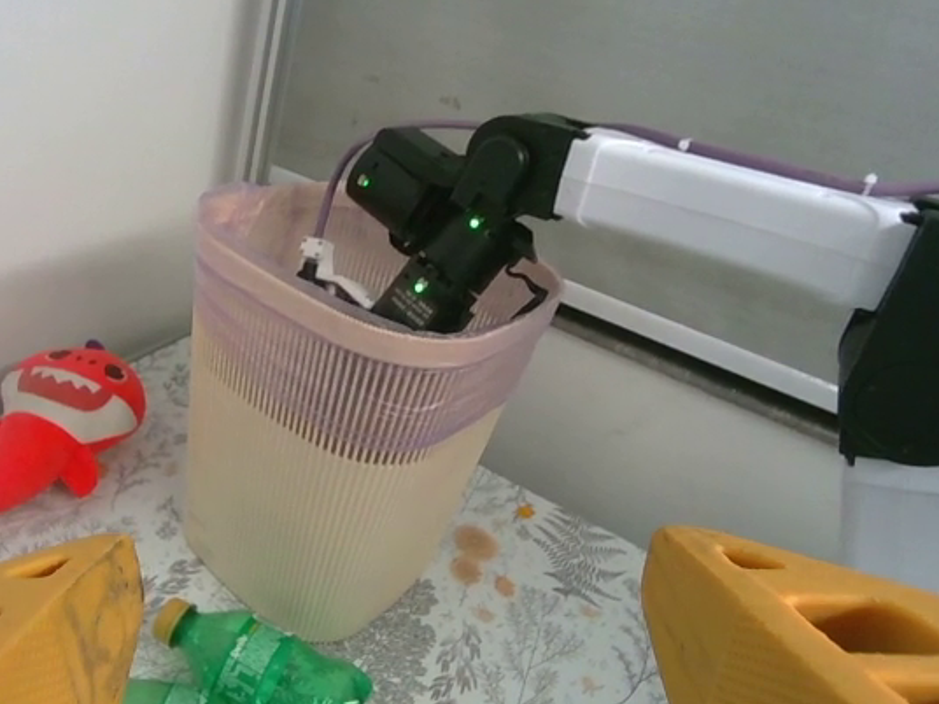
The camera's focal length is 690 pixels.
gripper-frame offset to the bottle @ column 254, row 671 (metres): 0.087 left, then 0.344 down, then 0.239 forward
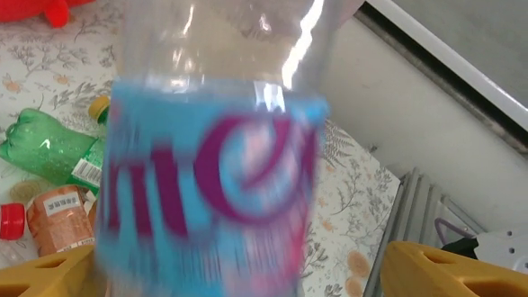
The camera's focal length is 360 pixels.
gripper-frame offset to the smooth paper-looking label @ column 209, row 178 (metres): 0.007 left, then 0.034 up, then 0.012 back
